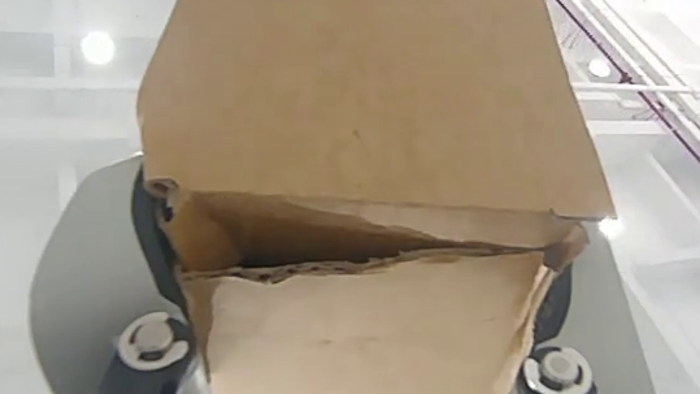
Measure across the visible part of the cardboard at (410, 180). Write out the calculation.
True size: about 7.4 cm
Edges: (147, 180), (604, 180)
Size in pixels = 604 - 147 = 457 px
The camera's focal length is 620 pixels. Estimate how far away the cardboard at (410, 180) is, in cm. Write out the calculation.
Depth = focal length * true size / size in pixels = 620 * 7.4 / 457 = 10.0 cm
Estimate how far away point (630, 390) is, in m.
0.091
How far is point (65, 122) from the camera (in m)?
6.555
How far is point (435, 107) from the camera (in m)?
0.110
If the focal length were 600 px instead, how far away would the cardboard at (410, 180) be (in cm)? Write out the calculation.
Depth = focal length * true size / size in pixels = 600 * 7.4 / 457 = 9.7 cm
